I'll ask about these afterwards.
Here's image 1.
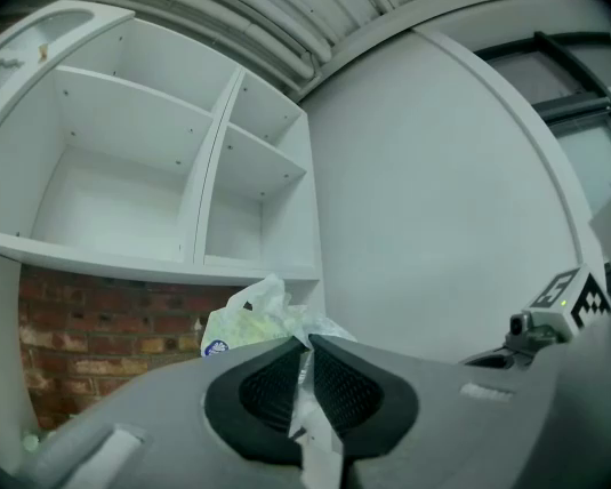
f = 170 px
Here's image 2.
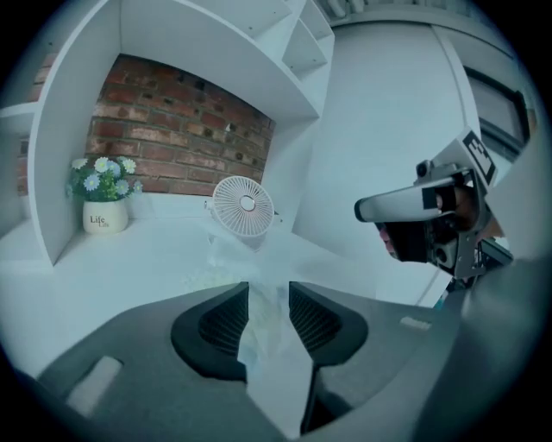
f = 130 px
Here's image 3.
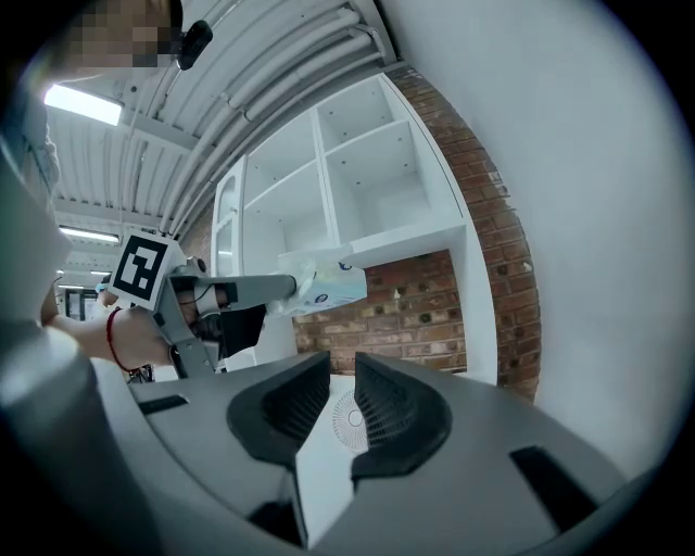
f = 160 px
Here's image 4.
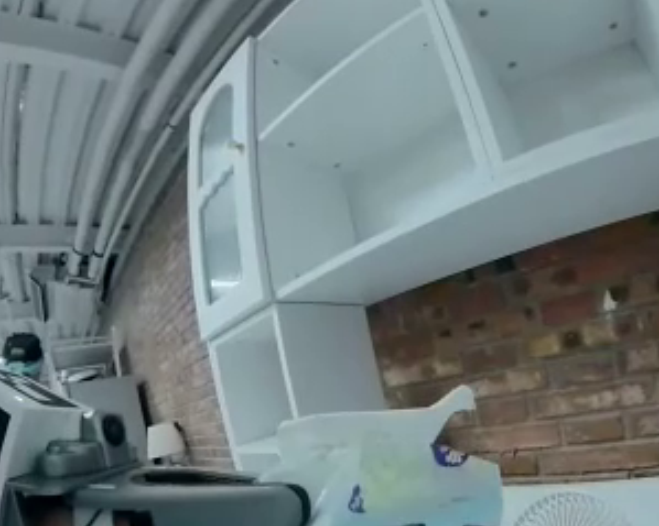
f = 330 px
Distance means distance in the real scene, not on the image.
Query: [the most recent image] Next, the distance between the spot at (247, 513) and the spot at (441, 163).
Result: 0.675 m
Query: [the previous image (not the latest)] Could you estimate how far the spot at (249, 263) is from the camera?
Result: 0.588 m
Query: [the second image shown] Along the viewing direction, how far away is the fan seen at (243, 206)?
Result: 0.274 m
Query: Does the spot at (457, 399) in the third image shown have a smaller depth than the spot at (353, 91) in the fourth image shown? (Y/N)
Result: Y
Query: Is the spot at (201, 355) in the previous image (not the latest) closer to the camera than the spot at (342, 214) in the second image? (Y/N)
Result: Y
